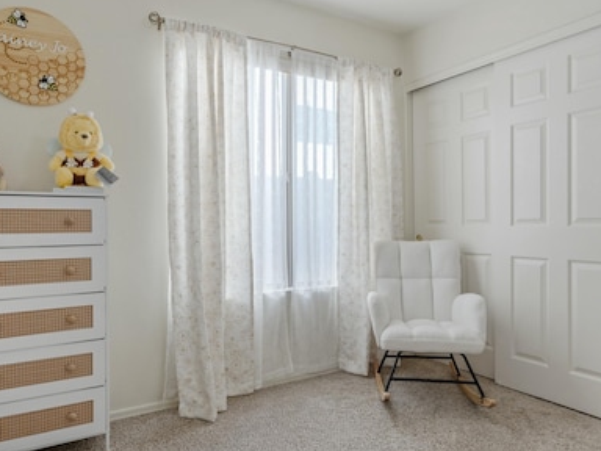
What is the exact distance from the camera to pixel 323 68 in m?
3.25

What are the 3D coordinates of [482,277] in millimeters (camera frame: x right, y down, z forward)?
(1250, 361, 3189)

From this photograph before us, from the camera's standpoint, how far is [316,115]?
3219 mm

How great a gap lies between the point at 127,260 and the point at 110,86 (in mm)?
960

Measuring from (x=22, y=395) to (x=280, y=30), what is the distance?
2.56 meters

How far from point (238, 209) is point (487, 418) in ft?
6.05

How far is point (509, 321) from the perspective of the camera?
9.84 feet

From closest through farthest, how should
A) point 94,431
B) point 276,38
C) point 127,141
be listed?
1. point 94,431
2. point 127,141
3. point 276,38

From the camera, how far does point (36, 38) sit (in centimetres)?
229

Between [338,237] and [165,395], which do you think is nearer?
[165,395]

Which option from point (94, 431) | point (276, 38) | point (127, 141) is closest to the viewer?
point (94, 431)

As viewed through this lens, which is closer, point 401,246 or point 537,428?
point 537,428

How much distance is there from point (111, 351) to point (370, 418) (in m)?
1.46

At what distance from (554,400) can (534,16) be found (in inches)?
89.7

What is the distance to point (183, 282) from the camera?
8.53ft

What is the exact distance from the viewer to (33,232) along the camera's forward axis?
1.99m

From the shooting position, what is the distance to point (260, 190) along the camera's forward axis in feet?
9.76

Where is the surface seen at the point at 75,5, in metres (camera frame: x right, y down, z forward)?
(-1.19, -1.16, 2.40)

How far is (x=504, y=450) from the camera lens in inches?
85.4

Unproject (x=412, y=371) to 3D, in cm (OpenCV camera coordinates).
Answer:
(79, 103, 326)

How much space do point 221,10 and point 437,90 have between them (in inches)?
66.6

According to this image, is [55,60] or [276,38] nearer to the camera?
[55,60]

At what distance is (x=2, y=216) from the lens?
1918mm
